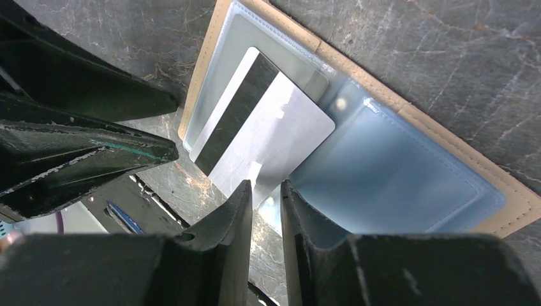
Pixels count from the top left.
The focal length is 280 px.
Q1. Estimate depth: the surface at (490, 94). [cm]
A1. 9.4 cm.

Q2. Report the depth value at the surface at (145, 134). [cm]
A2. 14.4 cm.

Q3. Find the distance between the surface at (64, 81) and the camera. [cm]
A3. 15.0 cm.

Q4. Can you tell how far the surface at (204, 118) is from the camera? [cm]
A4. 16.6 cm.

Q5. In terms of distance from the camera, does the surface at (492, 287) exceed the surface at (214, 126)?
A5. No.

